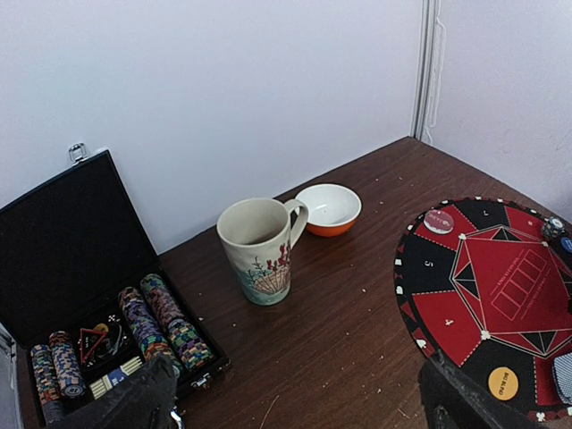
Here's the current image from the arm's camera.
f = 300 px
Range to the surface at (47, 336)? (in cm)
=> 34.2 cm.
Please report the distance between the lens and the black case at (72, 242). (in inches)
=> 14.4 in.
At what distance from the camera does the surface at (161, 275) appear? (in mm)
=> 443 mm.
